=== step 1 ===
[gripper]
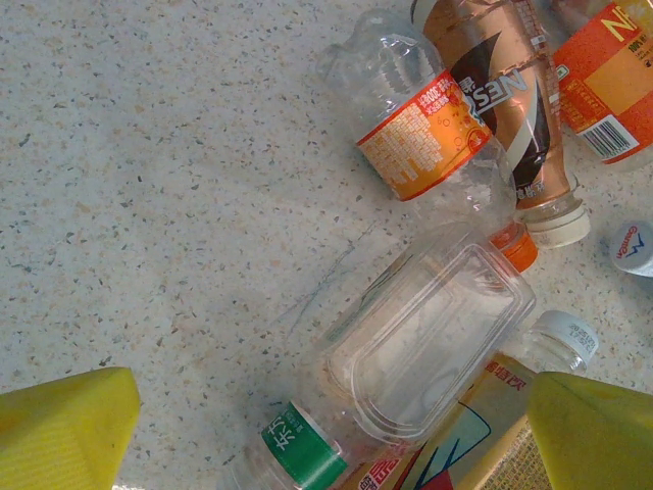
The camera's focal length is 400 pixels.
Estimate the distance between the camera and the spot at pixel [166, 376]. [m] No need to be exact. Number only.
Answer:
0.20
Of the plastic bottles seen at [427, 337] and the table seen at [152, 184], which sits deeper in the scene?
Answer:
table
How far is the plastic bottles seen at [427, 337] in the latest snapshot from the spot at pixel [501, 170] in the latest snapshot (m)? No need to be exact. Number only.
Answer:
0.10
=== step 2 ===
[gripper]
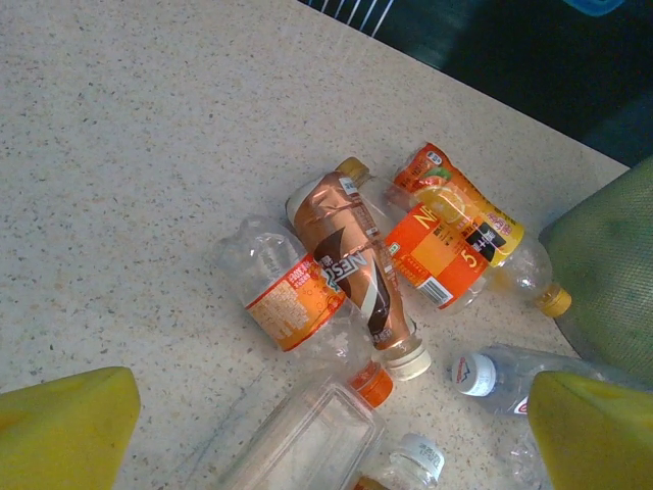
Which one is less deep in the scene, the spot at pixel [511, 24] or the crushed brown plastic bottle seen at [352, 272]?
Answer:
crushed brown plastic bottle seen at [352, 272]
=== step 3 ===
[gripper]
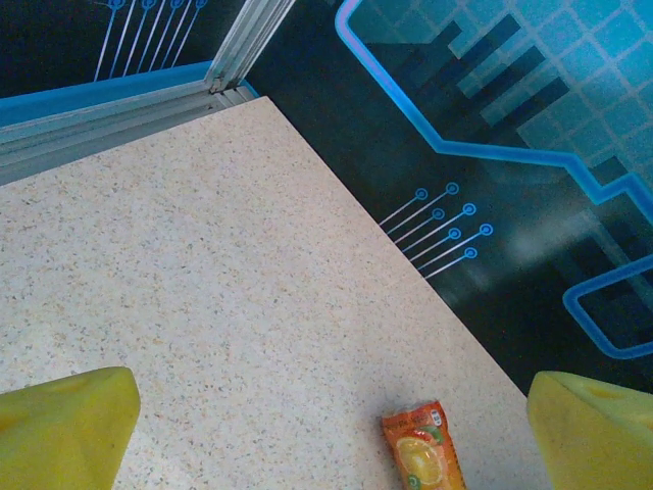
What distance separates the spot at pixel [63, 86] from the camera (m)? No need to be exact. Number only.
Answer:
0.39
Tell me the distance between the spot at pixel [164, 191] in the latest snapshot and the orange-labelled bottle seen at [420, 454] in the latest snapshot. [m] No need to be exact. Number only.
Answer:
0.36
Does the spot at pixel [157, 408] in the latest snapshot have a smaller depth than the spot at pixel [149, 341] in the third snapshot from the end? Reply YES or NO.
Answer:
NO
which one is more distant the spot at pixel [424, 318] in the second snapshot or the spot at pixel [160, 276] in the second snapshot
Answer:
spot at pixel [424, 318] in the second snapshot
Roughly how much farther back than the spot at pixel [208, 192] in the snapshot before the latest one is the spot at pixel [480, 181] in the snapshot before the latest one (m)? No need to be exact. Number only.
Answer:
0.15
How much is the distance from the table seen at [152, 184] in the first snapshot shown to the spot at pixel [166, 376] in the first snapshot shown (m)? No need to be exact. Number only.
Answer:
0.10
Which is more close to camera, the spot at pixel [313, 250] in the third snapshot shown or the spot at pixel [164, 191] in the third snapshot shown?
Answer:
spot at pixel [164, 191] in the third snapshot shown
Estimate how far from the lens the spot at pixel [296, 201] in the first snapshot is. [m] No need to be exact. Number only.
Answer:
0.22
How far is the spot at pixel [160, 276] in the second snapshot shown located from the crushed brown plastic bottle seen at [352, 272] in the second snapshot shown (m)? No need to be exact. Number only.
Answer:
0.14
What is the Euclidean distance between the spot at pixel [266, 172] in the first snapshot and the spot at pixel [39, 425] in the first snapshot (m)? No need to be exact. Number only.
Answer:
0.17
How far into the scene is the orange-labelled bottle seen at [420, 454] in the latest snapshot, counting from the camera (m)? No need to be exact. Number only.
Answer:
0.38
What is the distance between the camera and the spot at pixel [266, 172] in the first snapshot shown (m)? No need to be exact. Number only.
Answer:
0.22
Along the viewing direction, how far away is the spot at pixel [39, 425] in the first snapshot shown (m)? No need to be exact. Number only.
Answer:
0.06
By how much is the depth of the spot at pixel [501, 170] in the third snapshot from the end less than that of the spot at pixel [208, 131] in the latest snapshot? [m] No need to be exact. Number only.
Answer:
0.27
